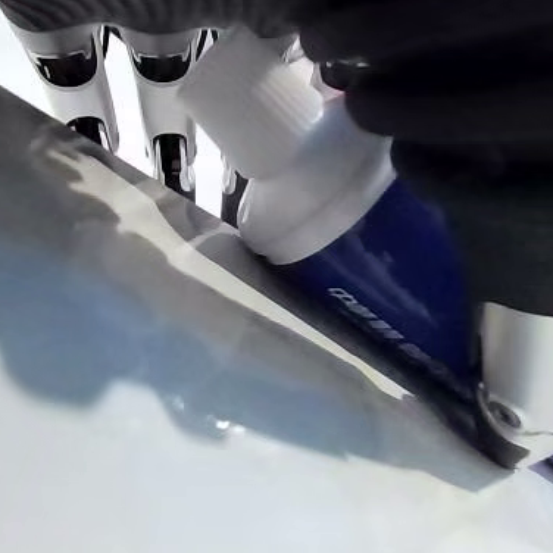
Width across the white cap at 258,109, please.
around 0.023 metres
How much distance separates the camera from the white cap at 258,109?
around 0.105 metres
